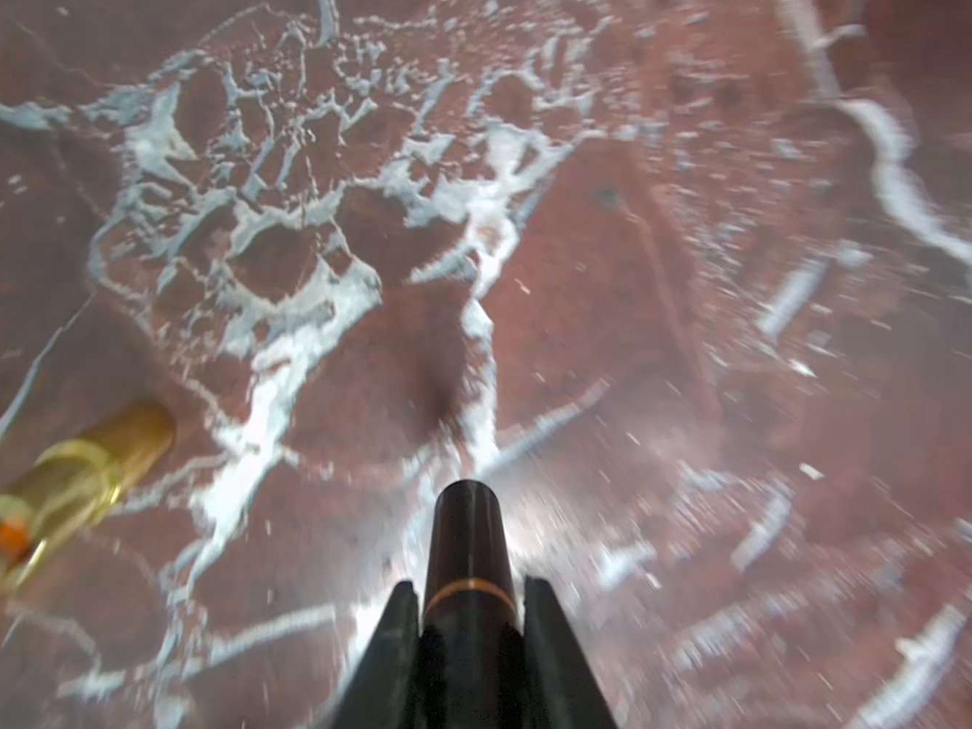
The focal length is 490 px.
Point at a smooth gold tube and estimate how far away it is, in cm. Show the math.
Location: (12, 529)
Edges: (37, 461), (88, 523)
Apparent size = √((88 − 37)² + (523 − 461)²) = 80 px
Physical size ≈ 1.7 cm
Distance = focal length × physical size / apparent size = 490 × 1.7 / 80 = 10.4 cm
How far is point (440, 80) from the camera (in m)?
0.153
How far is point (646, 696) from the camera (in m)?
0.197
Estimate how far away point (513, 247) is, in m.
0.164
